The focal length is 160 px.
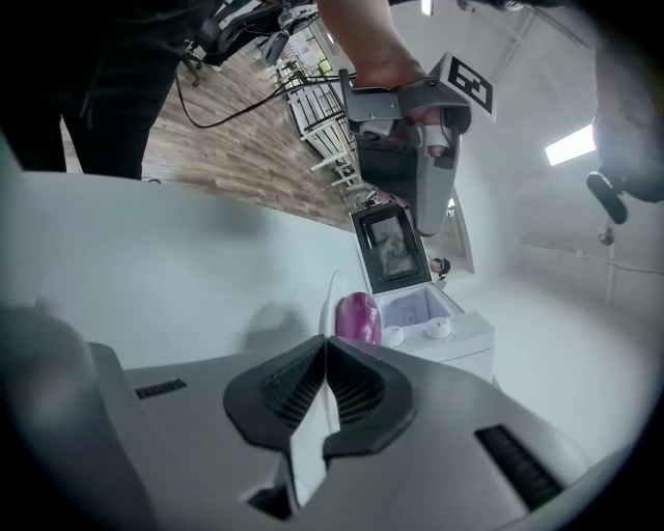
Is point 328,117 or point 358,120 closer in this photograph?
point 358,120

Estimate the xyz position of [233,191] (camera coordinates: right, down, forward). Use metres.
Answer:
(-0.716, -0.520, 1.013)

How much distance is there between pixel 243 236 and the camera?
15.0cm

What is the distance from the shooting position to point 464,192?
1.910 metres

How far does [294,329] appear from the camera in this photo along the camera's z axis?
7.29 inches

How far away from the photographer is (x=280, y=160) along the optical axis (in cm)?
173.0

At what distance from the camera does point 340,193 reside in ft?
13.686

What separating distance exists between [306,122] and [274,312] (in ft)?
12.558

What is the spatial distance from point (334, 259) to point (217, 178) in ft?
3.614

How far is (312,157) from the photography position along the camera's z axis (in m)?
2.866

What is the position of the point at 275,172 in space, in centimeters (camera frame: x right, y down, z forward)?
(-61.0, -99.1, 157.7)

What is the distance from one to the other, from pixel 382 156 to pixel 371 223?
0.480 metres

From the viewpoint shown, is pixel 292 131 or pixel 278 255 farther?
pixel 292 131

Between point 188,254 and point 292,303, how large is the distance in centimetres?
13.1

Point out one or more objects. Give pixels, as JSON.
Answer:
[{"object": "eggplant", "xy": [359, 317]}]

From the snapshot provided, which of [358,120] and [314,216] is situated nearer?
[358,120]

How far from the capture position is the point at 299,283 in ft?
0.730

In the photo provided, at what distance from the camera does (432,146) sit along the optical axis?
10.5 centimetres
